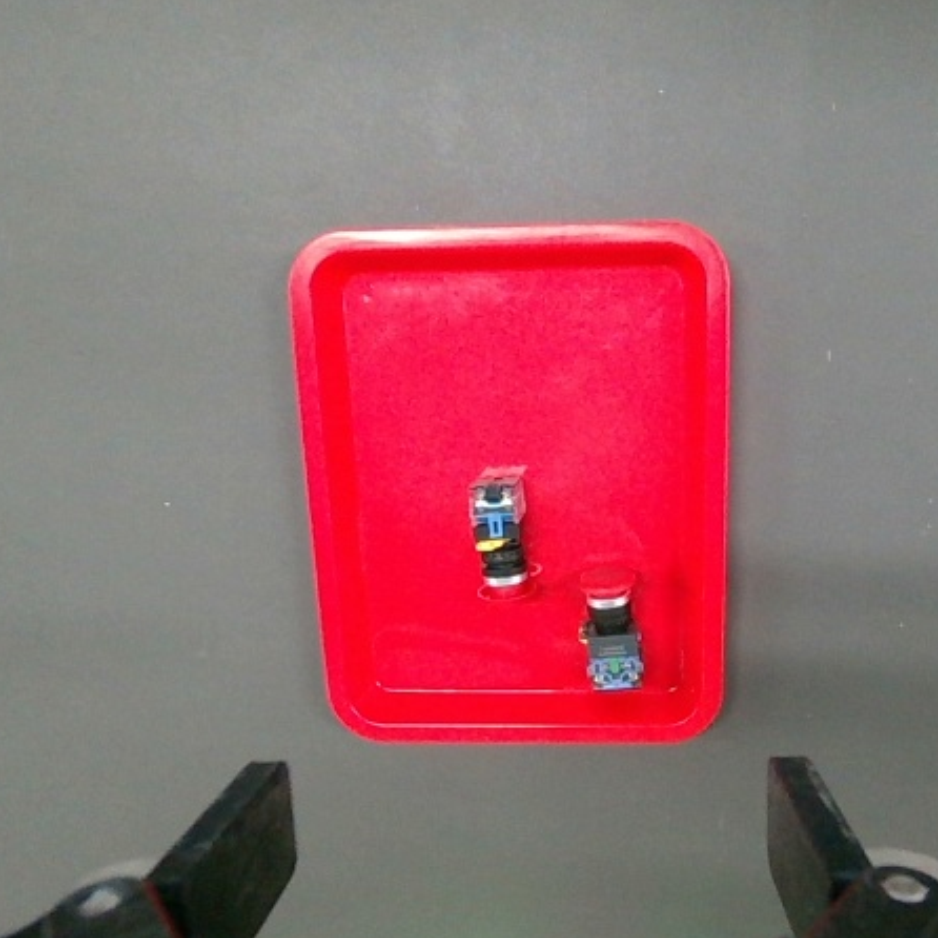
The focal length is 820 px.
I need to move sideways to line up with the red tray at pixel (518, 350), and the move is 3.3 centimeters left.
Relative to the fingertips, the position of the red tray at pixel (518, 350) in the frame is higher.
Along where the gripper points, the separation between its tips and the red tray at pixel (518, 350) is 36.8 centimeters.
